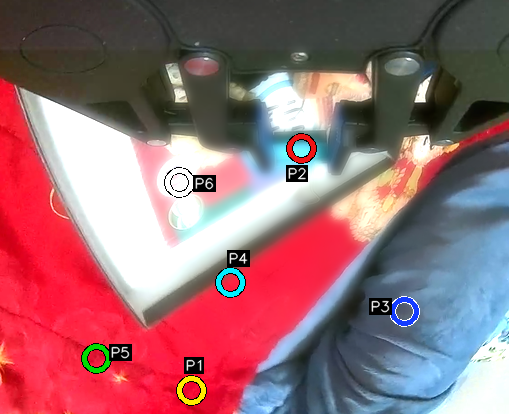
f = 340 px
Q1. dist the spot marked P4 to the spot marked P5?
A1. around 15.9 cm

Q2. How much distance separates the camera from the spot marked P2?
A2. around 13.9 cm

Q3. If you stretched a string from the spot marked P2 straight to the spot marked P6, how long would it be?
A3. around 12.1 cm

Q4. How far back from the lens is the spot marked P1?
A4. around 41.8 cm

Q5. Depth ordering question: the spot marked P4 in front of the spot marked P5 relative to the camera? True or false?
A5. false

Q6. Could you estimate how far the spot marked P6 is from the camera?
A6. around 23.6 cm

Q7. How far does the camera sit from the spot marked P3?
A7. around 53.1 cm

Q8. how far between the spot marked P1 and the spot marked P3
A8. around 37.6 cm

